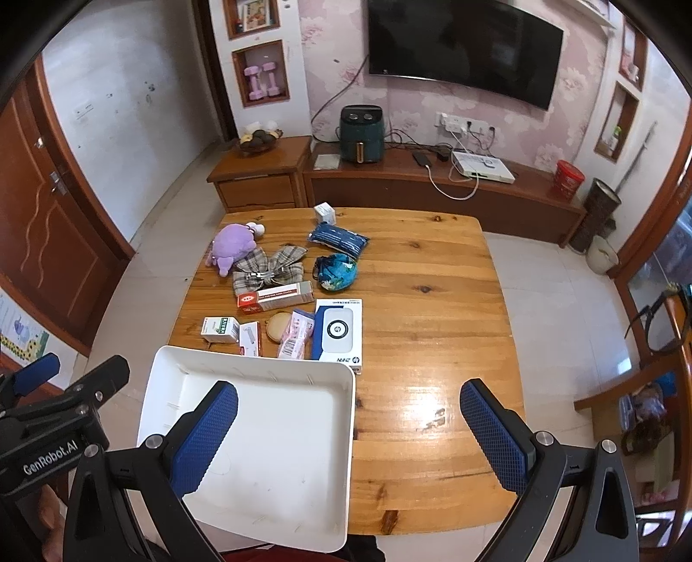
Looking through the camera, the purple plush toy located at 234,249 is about 48 cm away.
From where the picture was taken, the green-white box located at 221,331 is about 41 cm away.
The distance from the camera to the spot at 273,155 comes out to 119 cm.
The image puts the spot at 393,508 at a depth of 29 cm.
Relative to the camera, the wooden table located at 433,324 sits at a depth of 44 cm.
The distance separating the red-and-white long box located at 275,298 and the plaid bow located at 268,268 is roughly 8 cm.
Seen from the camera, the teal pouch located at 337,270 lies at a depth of 48 cm.
